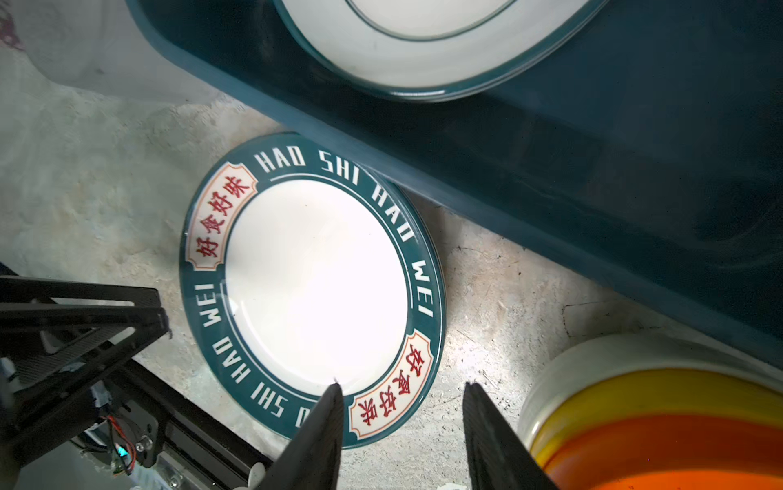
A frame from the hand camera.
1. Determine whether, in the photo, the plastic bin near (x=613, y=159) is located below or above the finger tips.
In the photo, the plastic bin near (x=613, y=159) is above the finger tips.
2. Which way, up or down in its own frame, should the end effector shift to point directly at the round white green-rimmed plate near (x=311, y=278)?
For pointing at the round white green-rimmed plate near (x=311, y=278), the required vertical shift in the end effector's frame is down.
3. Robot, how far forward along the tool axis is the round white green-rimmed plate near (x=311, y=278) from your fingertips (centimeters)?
The remaining forward travel before the fingers are even with the round white green-rimmed plate near (x=311, y=278) is 10.2 cm.
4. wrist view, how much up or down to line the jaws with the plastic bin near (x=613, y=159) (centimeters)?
The up/down offset of the plastic bin from the tool axis, in the tool frame, is 5.9 cm up.
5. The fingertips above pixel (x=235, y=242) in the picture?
No.
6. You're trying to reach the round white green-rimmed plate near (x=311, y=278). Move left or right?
With the gripper as reference, the round white green-rimmed plate near (x=311, y=278) sits to the left.
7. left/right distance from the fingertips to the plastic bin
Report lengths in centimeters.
The sideways correction needed to align the end effector with the plastic bin is 11.1 cm to the right.
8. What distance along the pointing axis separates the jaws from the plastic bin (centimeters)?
In the gripper's forward direction, the gap from the tips to the plastic bin measures 8.2 cm.
